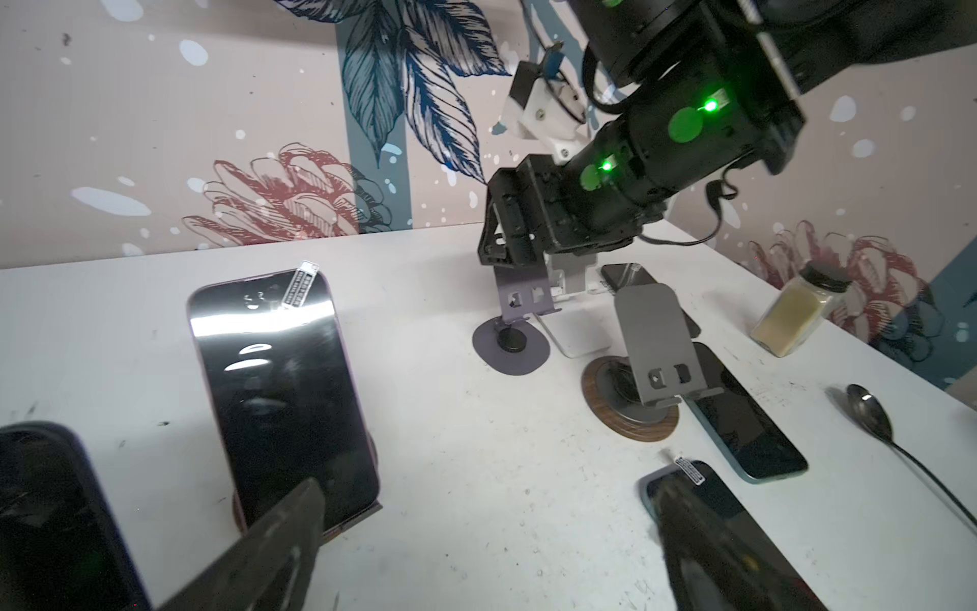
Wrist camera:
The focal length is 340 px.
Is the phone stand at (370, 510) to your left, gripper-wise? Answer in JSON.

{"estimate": true}

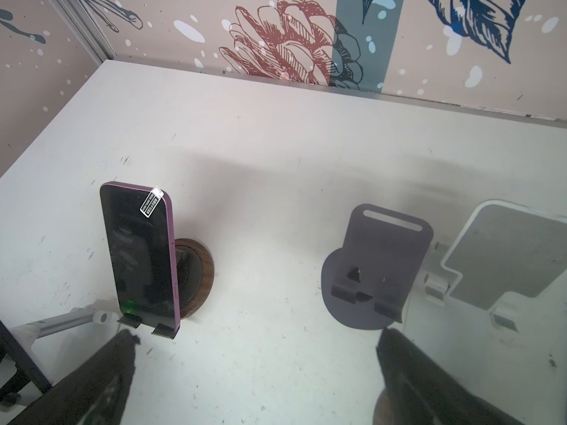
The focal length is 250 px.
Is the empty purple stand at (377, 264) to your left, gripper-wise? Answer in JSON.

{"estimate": false}

